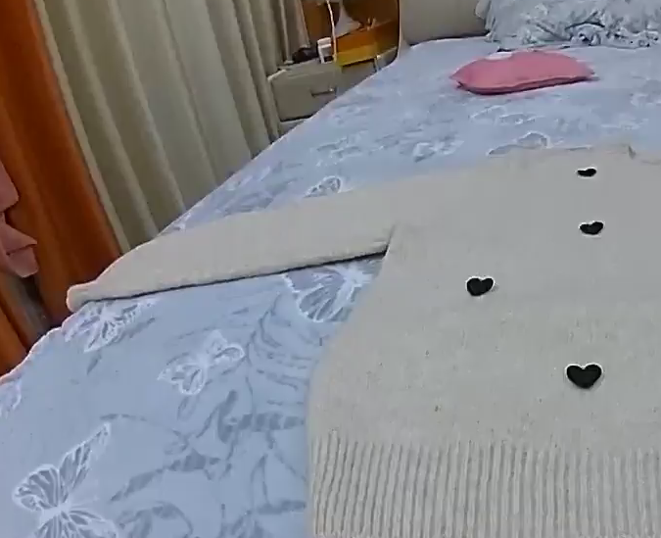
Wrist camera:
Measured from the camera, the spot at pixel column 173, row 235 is 751 millimetres away.
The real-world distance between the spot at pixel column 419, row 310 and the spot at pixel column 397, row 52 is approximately 1801 millimetres.
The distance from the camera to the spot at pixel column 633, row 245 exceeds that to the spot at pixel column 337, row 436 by 95 millimetres.
